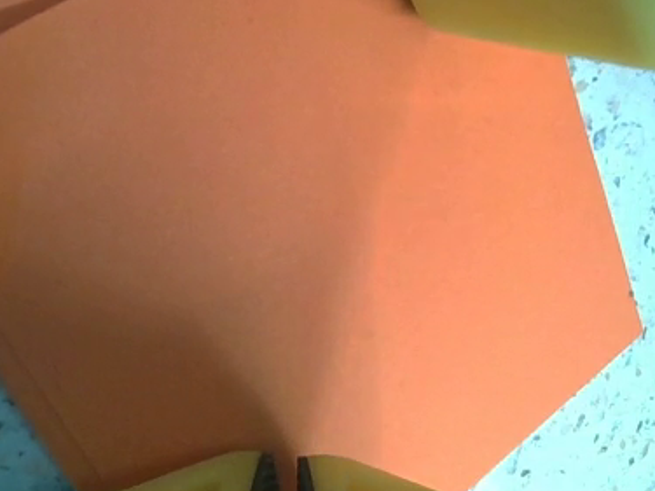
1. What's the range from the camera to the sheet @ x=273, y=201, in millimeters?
I'd say 88 millimeters.
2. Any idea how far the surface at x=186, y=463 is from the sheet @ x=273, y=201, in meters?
That's roughly 0.036 meters.
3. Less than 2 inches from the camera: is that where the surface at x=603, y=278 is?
no
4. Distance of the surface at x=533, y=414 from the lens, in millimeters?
The surface at x=533, y=414 sits about 120 millimeters away.
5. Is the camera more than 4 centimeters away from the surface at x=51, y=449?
yes
